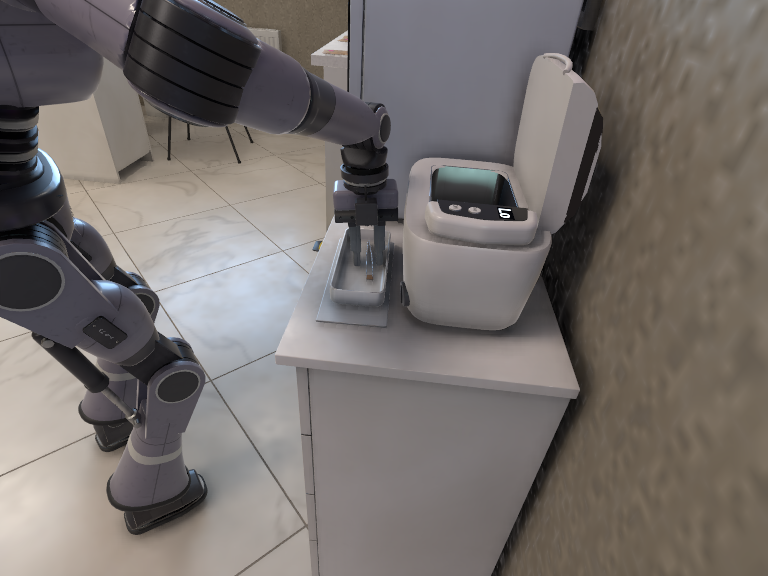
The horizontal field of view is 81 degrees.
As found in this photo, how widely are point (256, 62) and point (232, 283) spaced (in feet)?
5.511

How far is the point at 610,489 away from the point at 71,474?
1.322 m

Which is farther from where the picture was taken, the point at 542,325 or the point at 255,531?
the point at 255,531

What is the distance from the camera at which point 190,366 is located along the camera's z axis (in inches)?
35.76

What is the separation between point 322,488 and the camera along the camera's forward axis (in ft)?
2.506

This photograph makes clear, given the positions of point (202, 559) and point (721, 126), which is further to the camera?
point (202, 559)

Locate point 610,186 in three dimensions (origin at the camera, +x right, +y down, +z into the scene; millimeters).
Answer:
(291, -131, 578)

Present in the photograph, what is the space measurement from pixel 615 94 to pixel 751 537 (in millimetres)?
517

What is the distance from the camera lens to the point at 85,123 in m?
2.488

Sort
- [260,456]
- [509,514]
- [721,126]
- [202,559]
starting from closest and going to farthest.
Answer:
1. [721,126]
2. [509,514]
3. [202,559]
4. [260,456]

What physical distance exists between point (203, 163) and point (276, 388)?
83.36 inches

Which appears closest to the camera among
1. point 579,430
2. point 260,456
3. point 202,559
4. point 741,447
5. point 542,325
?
point 741,447

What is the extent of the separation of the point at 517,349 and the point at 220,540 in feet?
3.009

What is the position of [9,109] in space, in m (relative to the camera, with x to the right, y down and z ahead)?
(-0.517, -0.246, 0.621)

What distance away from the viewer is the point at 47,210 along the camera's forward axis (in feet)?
2.180

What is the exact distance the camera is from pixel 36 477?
1.188m

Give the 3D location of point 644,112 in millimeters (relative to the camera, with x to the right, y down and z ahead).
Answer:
(296, -199, 510)

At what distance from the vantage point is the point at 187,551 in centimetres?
106.4

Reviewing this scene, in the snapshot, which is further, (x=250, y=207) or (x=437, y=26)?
(x=250, y=207)

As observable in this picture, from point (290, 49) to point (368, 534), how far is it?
3.518m

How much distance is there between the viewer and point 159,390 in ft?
2.925

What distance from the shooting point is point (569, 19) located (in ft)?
2.170

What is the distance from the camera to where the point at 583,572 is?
21.23 inches
